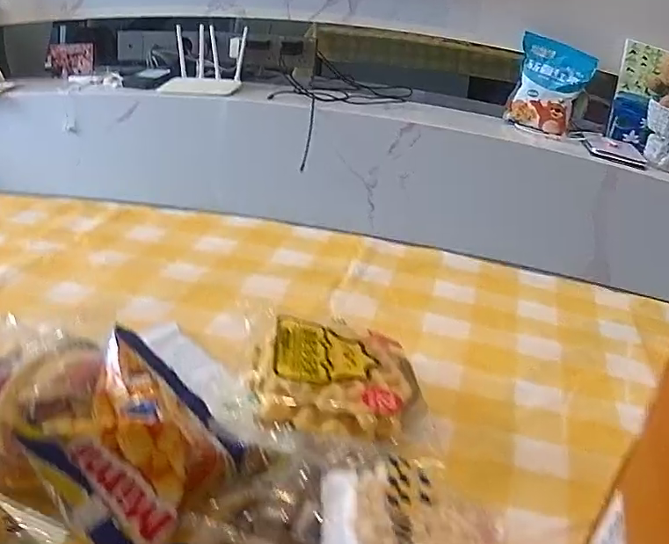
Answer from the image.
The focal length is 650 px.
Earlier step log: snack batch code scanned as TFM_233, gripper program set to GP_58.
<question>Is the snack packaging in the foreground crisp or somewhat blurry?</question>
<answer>The foreground packaging looks somewhat blurry.</answer>
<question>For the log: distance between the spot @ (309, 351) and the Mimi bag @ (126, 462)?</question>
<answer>5.0 in</answer>
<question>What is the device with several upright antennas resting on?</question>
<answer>The pale marbled ledge</answer>
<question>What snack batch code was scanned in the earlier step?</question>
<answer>The scanned snack batch code was TFM_233.</answer>
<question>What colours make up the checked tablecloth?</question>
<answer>The tablecloth is yellow and white.</answer>
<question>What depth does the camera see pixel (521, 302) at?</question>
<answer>18.3 in</answer>
